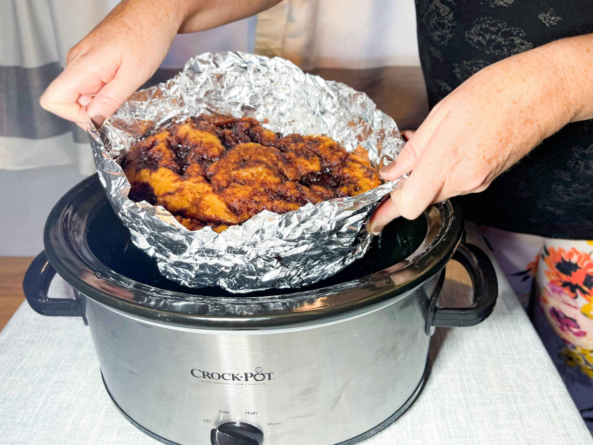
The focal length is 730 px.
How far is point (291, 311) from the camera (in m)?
0.53
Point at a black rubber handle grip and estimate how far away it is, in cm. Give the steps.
Position in the image: (480, 290)
Edge pixels: (456, 325), (485, 253)
Span in pixels = √((485 - 456)² + (325 - 253)²) = 78 px
Actual span ≈ 6.7 cm
Depth = focal length × actual span / span in pixels = 730 × 6.7 / 78 = 62.7 cm
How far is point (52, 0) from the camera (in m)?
0.89
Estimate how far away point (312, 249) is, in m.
0.58
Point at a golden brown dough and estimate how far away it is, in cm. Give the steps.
Position in the image: (239, 171)
Edge pixels: (124, 170), (376, 171)
Span in pixels = √((376 - 124)² + (171 - 170)²) = 252 px
Actual span ≈ 22.9 cm
Depth = focal length × actual span / span in pixels = 730 × 22.9 / 252 = 66.3 cm
